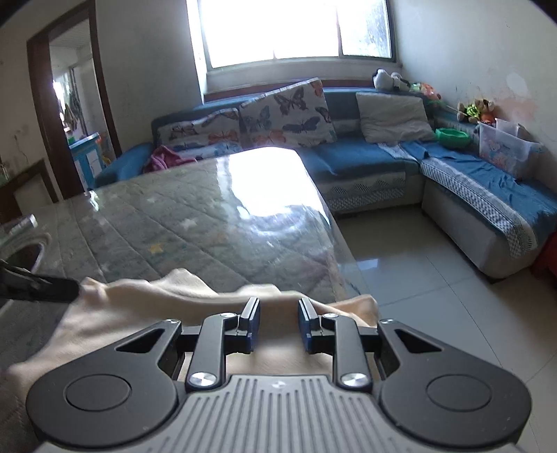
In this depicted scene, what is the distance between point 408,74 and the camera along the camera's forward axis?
210.1 centimetres

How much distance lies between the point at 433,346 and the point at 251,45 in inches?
113.38

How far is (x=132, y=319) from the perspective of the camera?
0.519ft

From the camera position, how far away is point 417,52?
1.787 metres

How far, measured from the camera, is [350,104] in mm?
1730

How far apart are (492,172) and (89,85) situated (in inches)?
195.69

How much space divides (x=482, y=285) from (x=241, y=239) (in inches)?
48.38

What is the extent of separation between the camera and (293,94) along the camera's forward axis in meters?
1.602

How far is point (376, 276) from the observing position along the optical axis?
1.115m

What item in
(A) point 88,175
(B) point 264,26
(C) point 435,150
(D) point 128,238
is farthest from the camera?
(A) point 88,175

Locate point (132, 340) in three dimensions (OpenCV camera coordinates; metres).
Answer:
(-0.050, 0.034, 0.073)

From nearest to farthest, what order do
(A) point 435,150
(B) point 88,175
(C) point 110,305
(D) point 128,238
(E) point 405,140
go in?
(C) point 110,305 → (D) point 128,238 → (A) point 435,150 → (E) point 405,140 → (B) point 88,175

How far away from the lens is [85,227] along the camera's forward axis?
379mm

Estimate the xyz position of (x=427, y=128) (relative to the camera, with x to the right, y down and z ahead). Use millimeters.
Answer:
(1127, -865, 1590)

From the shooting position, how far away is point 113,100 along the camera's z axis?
1.543 metres

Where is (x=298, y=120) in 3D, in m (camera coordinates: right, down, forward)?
(0.134, -0.846, 1.663)

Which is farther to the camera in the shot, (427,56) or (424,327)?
(427,56)

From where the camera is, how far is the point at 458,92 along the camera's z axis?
151.3 cm

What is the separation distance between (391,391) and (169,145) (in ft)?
6.197

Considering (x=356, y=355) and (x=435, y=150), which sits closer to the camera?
(x=356, y=355)

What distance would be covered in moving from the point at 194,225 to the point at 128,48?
82.22 inches

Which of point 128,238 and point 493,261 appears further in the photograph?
point 493,261

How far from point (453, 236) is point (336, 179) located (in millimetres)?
726
